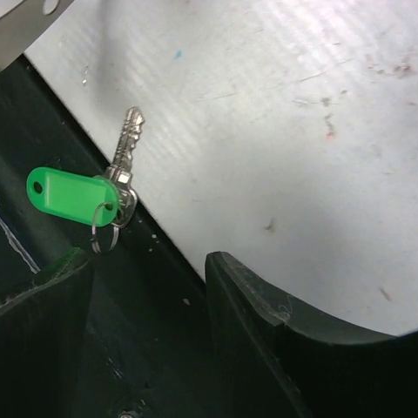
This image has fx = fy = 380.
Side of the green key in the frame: left.
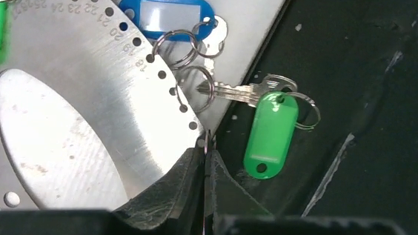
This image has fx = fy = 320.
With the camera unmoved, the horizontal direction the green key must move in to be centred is left.
